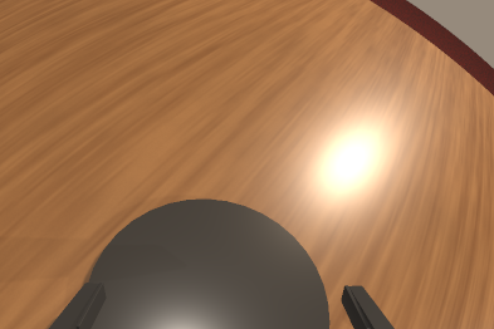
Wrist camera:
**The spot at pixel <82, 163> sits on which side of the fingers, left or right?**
Left

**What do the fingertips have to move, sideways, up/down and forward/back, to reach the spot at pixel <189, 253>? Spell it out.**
Left by one centimetre, up by zero centimetres, forward by three centimetres

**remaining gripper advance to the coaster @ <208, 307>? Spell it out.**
One centimetre

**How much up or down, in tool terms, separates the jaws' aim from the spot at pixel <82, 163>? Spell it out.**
Up by three centimetres

